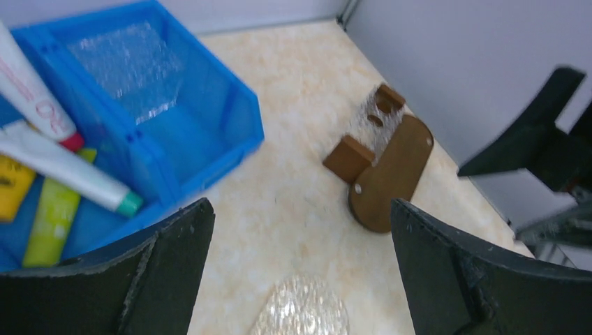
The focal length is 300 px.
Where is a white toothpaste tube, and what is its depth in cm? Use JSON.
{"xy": [25, 146], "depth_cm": 31.9}
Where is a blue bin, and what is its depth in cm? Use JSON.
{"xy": [163, 167], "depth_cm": 31.3}
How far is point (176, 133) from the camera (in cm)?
44.2
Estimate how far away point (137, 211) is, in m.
0.36
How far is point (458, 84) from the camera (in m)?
0.68
